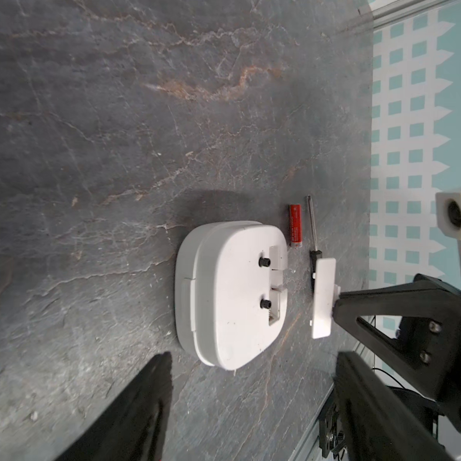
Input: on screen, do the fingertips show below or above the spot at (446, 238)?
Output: Below
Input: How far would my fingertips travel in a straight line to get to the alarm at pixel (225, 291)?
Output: Around 6.5 cm
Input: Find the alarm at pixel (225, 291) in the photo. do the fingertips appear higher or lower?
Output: Lower
